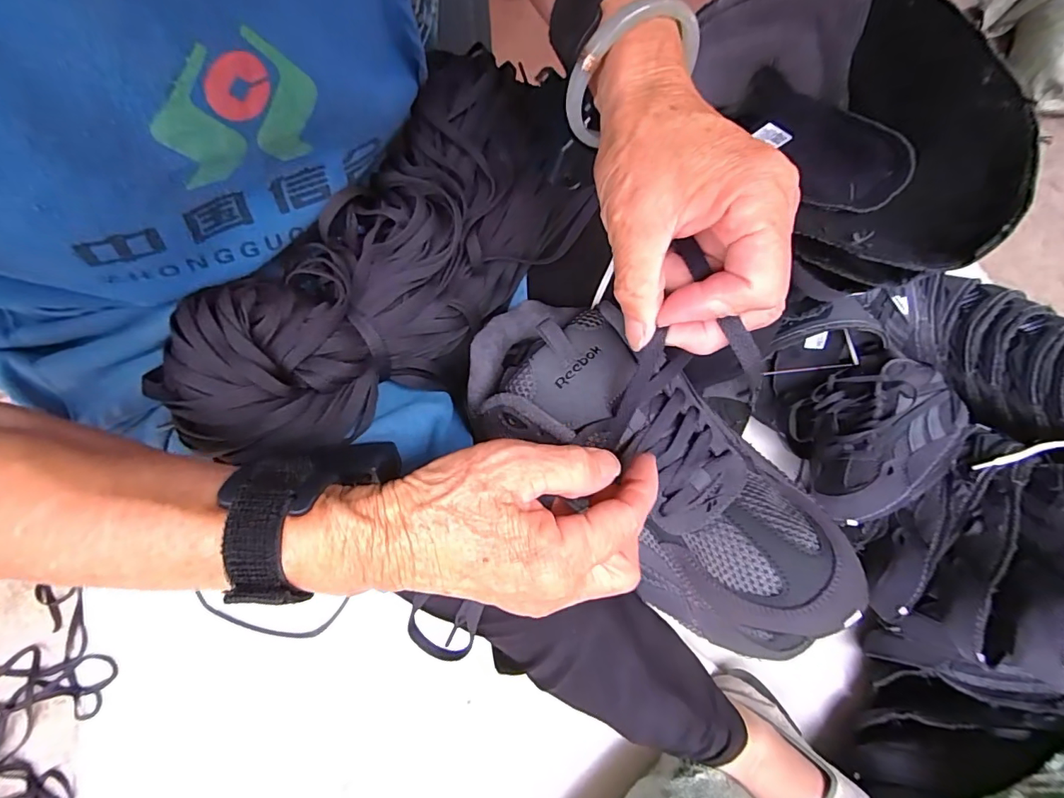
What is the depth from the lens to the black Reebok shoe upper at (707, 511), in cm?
27.6
